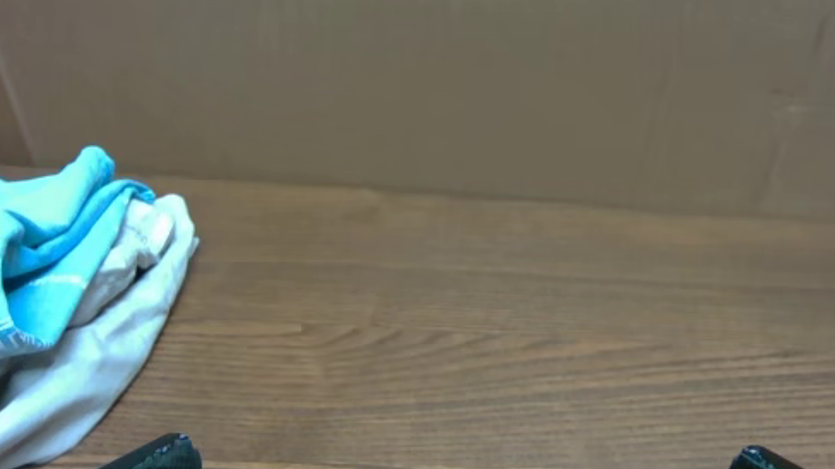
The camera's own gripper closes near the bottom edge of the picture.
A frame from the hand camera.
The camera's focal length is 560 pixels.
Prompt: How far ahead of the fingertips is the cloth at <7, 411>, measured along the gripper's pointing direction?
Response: 12.9 cm

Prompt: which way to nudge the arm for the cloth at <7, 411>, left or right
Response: left

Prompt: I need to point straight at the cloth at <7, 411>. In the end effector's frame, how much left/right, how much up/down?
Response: left 21.2 cm; down 9.9 cm

